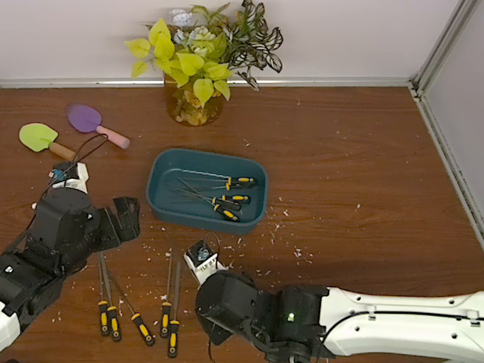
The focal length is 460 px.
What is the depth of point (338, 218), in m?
0.983
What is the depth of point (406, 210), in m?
1.001
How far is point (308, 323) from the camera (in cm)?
54.5
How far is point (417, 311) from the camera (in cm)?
48.4
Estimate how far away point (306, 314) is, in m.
0.555
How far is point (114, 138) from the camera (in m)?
1.105
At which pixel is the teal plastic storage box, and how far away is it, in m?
(214, 194), 1.009 m
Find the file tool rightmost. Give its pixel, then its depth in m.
(239, 181), 1.010 m
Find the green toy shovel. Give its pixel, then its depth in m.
(37, 137), 1.134 m
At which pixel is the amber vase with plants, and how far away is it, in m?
(194, 89), 0.965 m
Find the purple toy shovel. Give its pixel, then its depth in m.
(84, 118), 1.171 m
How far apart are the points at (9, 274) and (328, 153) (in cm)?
79.3
